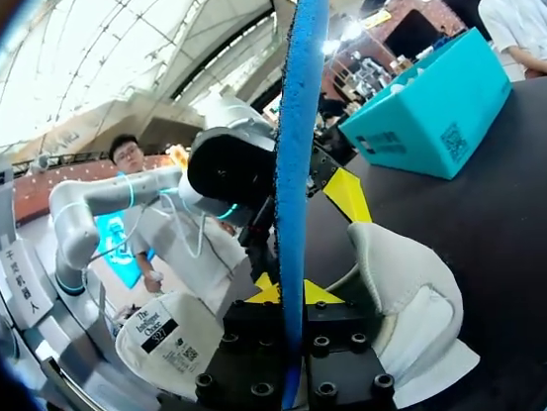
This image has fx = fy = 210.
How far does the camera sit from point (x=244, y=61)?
Approx. 546.1 centimeters.
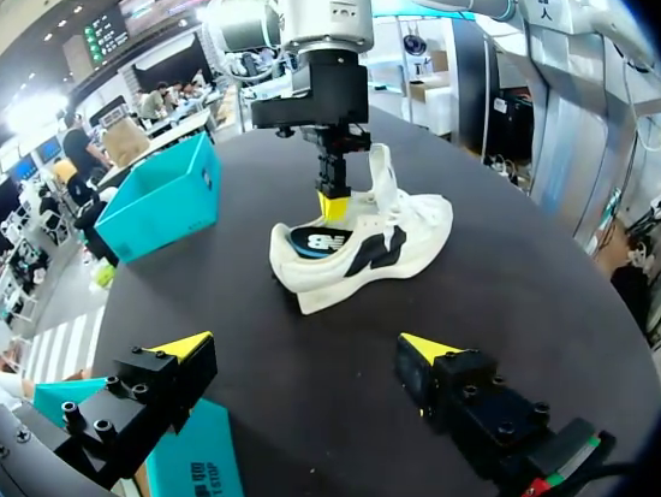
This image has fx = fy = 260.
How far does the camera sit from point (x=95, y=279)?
Approx. 94.6 centimeters.
